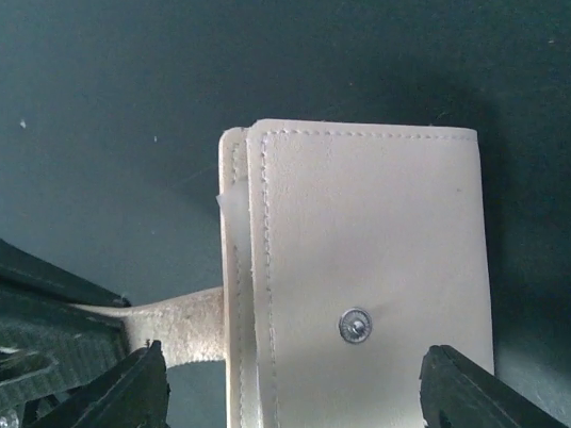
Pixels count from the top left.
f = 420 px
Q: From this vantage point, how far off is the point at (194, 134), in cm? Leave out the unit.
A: 20.7
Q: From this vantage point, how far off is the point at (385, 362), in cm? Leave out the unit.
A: 10.8
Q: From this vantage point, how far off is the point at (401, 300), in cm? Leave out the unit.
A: 11.1
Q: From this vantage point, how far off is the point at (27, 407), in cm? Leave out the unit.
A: 29.0
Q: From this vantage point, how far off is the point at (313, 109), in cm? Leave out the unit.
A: 16.8
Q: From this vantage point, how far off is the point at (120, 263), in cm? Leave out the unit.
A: 24.0
